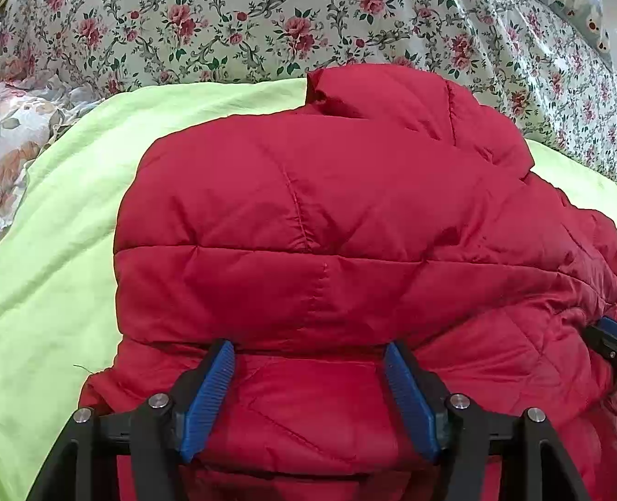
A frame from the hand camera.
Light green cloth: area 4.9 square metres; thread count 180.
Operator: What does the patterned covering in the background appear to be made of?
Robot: It appears to be made of fabric.
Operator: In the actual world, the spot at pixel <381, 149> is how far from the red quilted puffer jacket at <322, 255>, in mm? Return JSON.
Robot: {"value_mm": 58}
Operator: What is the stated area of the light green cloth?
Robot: The stated area of the light green cloth is 4.9 square metres.
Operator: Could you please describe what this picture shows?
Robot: A red quilted garment lies bunched up on a light green cloth, with floral fabric behind it and black and blue gripper fingers in the foreground.
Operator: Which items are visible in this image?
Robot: Red quilted garment, green cloth, floral fabrics, gripper fingers
